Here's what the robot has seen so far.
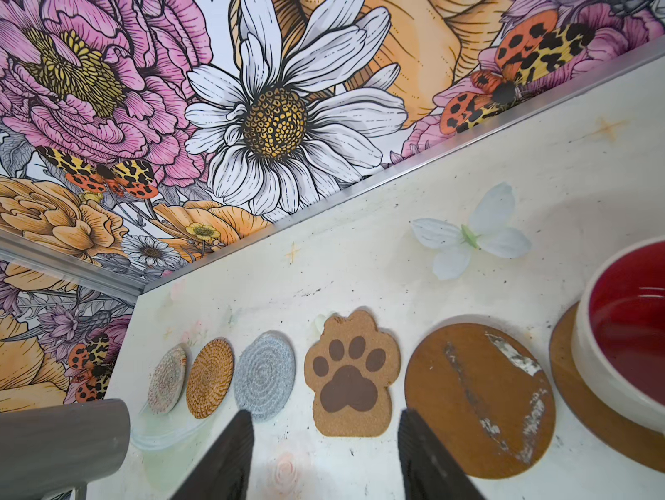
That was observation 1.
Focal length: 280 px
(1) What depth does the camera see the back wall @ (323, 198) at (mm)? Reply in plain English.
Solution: In camera coordinates, the back wall @ (323, 198) has a depth of 478 mm.
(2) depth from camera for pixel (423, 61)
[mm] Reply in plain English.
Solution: The camera is separated from pixel (423, 61) by 317 mm.
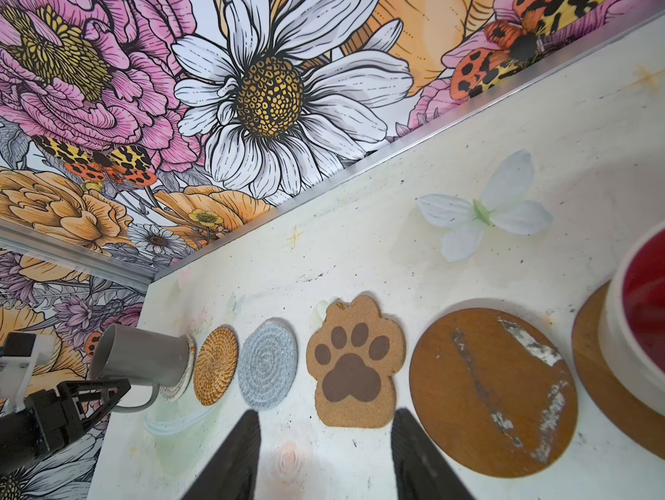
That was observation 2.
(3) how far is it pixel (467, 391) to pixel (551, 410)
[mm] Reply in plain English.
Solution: The 3D distance between pixel (467, 391) and pixel (551, 410) comes to 50 mm.
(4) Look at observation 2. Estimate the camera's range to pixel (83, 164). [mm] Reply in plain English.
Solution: Pixel (83, 164) sits 435 mm from the camera.
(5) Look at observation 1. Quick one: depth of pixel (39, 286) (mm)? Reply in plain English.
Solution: The camera's distance to pixel (39, 286) comes out to 602 mm.
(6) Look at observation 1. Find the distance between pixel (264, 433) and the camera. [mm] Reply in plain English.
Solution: The depth of pixel (264, 433) is 330 mm.
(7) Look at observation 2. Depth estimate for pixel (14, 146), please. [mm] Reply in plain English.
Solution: The estimated depth of pixel (14, 146) from the camera is 408 mm.
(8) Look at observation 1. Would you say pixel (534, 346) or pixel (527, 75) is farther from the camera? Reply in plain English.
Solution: Comparing pixel (534, 346) with pixel (527, 75), the object at greater depth is pixel (527, 75).
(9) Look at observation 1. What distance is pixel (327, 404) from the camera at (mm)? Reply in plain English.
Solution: The z-distance from the camera to pixel (327, 404) is 296 mm.
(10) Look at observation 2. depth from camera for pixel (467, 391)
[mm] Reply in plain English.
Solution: The camera sees pixel (467, 391) at a depth of 211 mm.
